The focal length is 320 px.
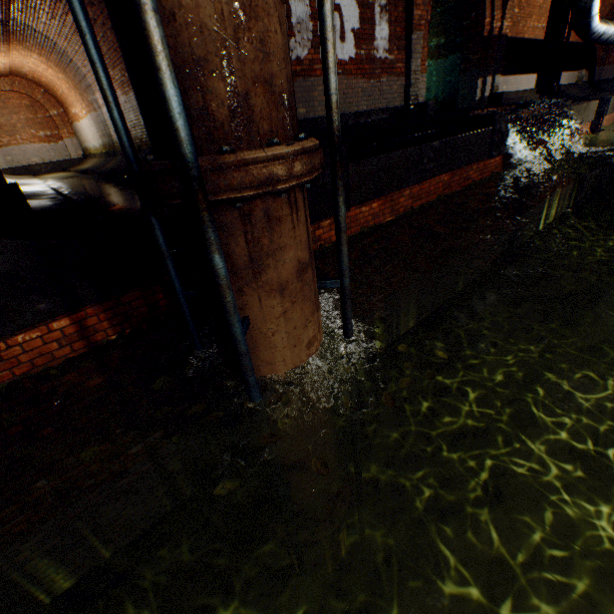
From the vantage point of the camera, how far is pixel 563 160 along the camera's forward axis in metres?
12.1

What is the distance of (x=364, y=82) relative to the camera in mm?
7575

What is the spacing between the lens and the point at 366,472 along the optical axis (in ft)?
19.0

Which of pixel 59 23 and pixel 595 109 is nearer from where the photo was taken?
pixel 59 23

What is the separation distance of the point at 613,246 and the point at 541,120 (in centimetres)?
689

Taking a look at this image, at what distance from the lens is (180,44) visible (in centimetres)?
161

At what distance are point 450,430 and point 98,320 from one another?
6.39 m

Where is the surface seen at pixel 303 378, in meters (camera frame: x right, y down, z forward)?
(-0.03, 0.64, 2.88)

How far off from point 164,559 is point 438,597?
3.90 m

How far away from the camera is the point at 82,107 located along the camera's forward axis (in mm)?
15226

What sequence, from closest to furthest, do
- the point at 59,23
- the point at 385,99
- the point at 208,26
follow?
the point at 208,26 → the point at 385,99 → the point at 59,23

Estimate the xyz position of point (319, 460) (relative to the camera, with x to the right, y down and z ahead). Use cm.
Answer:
(8, 97, 202)

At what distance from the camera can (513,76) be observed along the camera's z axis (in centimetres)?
1212

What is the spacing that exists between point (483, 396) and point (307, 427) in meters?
5.58

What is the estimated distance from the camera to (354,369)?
270cm

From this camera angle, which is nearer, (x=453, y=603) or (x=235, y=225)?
(x=235, y=225)

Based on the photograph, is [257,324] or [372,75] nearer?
[257,324]

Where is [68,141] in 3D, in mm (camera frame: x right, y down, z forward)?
(-14535, -10085, 19357)

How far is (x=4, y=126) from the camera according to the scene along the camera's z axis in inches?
698

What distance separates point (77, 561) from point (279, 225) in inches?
204

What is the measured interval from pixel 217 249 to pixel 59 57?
1679 cm

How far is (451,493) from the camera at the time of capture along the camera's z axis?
5530mm

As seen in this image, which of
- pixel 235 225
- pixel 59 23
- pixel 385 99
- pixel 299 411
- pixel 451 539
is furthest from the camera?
pixel 59 23
